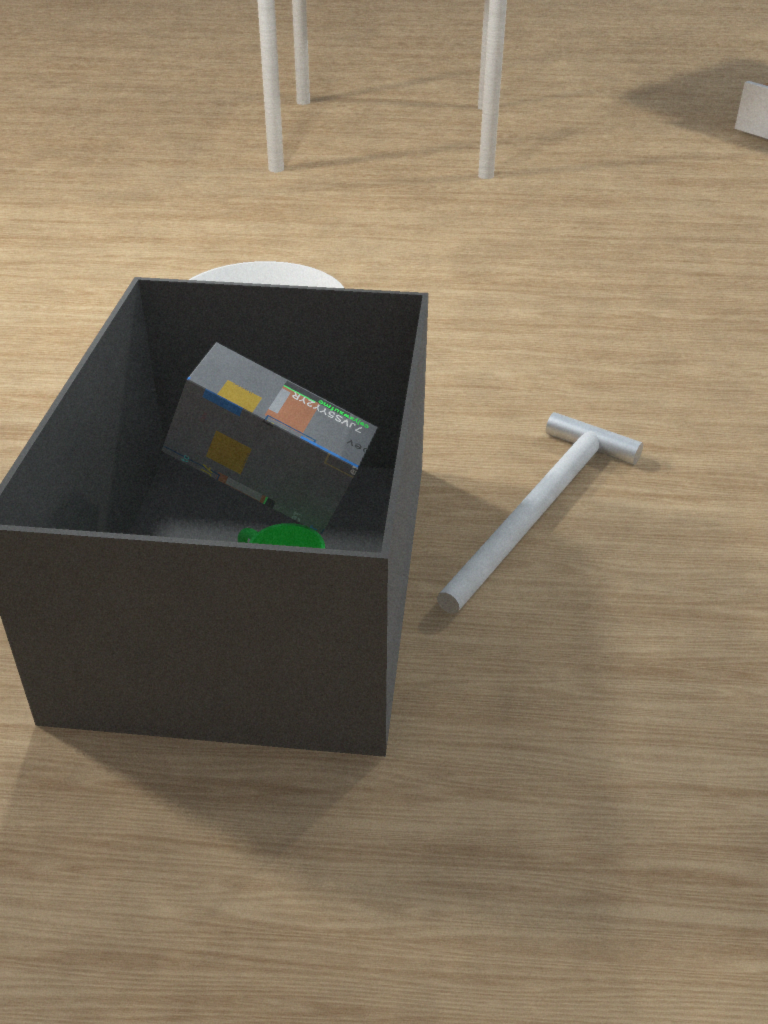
Not the pixel distance, the real one: how far is the box near <267, 437> from point <285, 100>? Answer: 151.3 centimeters.
Checking: how far is the box near <267, 437> from my camera right now? Answer: 89.6 centimeters.
i need the depth for the hammer near <537, 502> Answer: 107.8 centimeters.
